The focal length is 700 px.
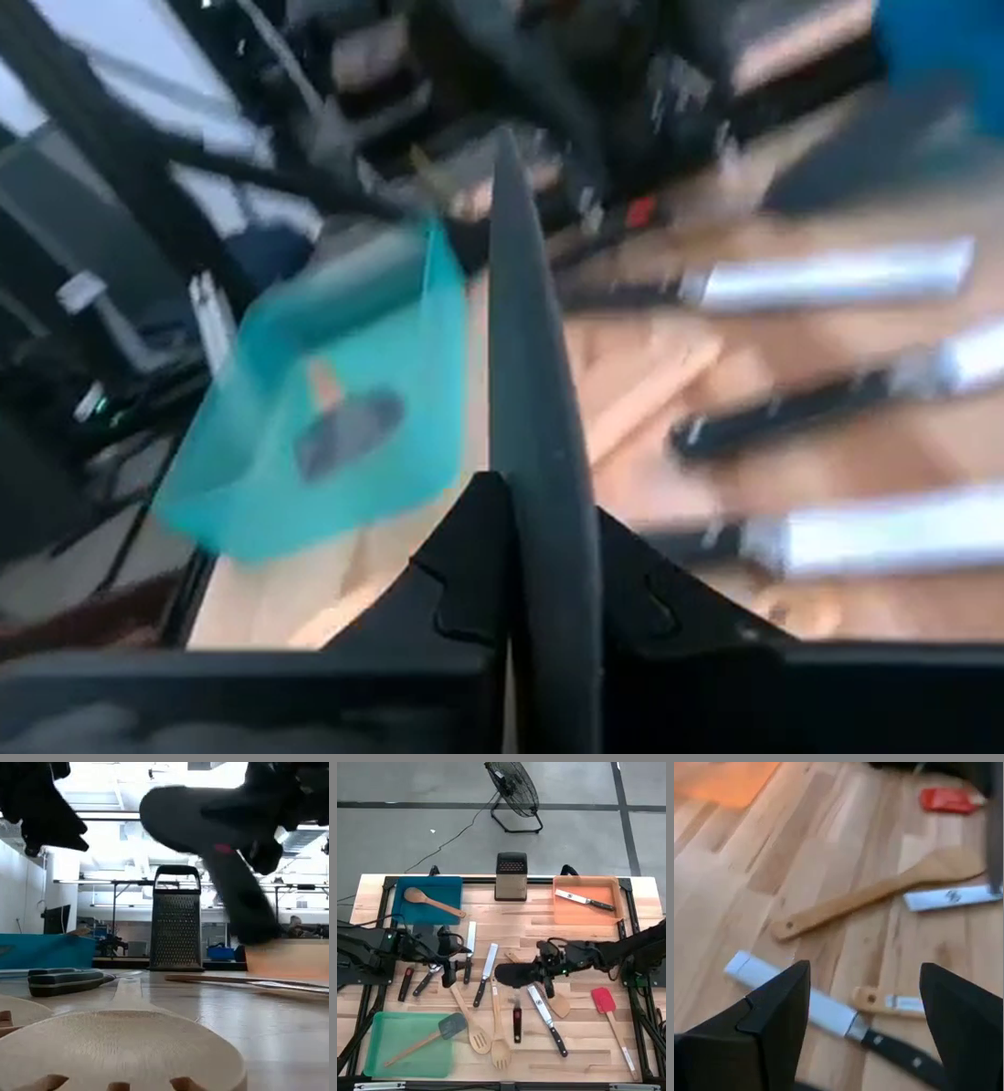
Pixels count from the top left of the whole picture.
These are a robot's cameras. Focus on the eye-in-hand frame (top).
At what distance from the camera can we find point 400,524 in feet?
1.311

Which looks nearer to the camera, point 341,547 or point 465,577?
point 465,577

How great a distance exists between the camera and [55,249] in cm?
192.2

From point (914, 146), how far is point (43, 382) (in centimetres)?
74.5

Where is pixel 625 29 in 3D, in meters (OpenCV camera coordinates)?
(0.085, -0.240, 0.482)

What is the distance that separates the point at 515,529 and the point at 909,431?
0.269 meters

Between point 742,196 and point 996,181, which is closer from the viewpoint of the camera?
point 996,181

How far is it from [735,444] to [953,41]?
28.6cm

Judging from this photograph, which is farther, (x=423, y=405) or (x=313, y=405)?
(x=313, y=405)

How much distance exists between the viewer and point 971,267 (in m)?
0.349

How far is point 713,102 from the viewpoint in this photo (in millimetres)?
563

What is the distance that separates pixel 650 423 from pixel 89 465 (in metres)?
0.616

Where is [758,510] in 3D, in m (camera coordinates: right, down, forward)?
(0.108, 0.057, 0.300)

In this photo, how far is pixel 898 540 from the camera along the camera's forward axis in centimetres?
25.7

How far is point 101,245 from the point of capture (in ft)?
6.610

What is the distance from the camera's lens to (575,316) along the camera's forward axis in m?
0.477

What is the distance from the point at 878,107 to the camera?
0.425 m
